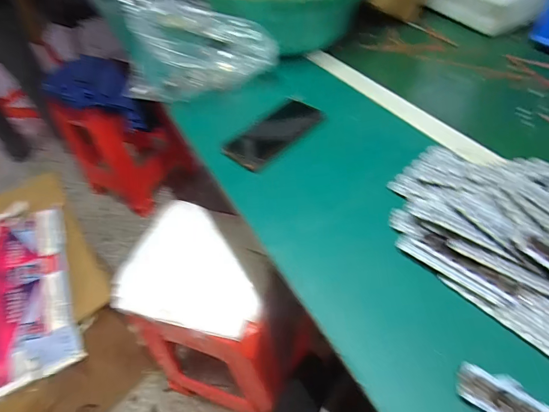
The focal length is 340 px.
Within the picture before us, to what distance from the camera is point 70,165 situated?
200.6cm

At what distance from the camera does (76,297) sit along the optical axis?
2.567ft

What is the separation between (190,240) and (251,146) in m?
0.253

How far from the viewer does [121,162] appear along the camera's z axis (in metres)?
1.418

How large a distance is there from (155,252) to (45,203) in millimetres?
626

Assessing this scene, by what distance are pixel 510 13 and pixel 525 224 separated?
19.18 inches

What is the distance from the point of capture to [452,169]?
1.432 feet

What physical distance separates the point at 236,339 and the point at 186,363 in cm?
61.4

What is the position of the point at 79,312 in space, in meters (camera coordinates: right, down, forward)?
(-0.446, 0.244, 0.764)

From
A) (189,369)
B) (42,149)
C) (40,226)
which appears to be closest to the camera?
(40,226)

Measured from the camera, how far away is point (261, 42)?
60.1 cm

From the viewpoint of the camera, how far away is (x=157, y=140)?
1.475 metres

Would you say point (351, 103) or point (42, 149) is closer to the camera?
point (351, 103)

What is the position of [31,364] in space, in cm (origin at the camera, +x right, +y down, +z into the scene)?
(-51.5, 33.6, 71.2)

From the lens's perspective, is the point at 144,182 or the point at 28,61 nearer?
the point at 144,182

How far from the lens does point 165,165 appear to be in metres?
1.524

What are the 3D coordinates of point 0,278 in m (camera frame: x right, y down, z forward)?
(-0.677, 0.179, 0.827)

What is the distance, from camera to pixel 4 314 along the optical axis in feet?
2.603

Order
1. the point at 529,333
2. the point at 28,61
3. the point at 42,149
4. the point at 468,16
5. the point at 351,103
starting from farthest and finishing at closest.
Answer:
the point at 42,149
the point at 28,61
the point at 468,16
the point at 351,103
the point at 529,333

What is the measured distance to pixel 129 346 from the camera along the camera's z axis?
0.955m

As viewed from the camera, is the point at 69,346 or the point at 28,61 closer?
the point at 69,346

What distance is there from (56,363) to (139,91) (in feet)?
1.958

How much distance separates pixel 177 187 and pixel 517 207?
1.407m
